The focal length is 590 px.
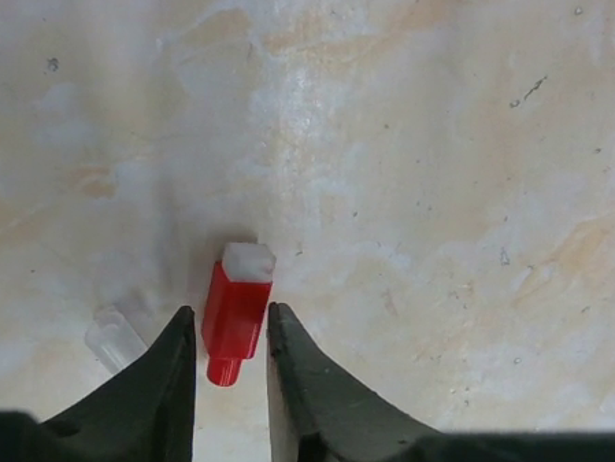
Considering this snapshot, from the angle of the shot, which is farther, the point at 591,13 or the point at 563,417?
the point at 563,417

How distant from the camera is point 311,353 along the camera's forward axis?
0.358 ft

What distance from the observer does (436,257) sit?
0.180 metres

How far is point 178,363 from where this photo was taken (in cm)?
10.2

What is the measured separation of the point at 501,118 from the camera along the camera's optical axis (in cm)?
16.6

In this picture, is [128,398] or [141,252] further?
[141,252]

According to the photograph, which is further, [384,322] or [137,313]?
[384,322]

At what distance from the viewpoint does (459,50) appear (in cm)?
15.1

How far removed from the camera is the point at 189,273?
15.2cm

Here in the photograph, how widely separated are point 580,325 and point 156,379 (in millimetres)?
173

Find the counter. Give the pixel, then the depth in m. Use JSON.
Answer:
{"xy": [467, 118], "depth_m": 0.162}

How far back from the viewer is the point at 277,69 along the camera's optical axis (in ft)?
0.447

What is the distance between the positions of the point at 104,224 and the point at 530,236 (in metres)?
0.127

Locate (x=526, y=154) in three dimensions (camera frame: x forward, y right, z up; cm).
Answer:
(17.4, 6.1, 2.1)

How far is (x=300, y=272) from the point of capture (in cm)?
16.5

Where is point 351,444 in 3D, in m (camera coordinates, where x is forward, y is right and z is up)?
(0.068, 0.005, -0.025)

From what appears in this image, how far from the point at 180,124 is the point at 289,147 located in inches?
1.10

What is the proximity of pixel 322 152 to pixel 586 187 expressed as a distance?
3.50 inches
